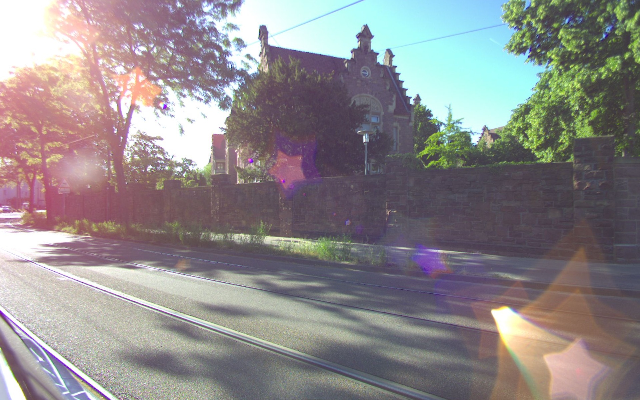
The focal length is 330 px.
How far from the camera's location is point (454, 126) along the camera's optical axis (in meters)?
46.3

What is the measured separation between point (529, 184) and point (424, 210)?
108 inches

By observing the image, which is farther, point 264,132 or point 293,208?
point 264,132

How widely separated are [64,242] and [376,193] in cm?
1349

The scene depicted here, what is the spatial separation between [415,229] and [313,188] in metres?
4.23

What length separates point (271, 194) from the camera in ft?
46.1

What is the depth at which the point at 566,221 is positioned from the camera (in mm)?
7864

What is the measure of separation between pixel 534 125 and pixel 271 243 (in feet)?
46.5

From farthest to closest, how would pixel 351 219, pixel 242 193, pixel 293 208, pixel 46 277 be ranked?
pixel 242 193, pixel 293 208, pixel 351 219, pixel 46 277

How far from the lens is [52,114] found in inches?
825

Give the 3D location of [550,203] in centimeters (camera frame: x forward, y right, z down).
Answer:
(805, 569, 12)

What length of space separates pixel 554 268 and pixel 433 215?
3.39 meters

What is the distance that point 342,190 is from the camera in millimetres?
11777

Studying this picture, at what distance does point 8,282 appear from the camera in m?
6.59

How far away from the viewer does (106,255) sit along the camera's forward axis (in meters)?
10.6

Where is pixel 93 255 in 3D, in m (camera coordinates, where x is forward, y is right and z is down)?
(10.63, -7.08, 1.75)

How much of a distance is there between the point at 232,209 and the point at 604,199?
43.5 ft

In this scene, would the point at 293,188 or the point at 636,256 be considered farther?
the point at 293,188

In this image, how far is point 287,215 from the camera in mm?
13373

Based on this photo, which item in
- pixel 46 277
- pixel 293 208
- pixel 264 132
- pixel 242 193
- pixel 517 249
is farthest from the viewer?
pixel 264 132

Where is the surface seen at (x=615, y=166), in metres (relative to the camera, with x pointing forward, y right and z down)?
(7.25, 6.55, -0.68)

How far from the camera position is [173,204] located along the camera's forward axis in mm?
19059

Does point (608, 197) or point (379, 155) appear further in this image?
point (379, 155)
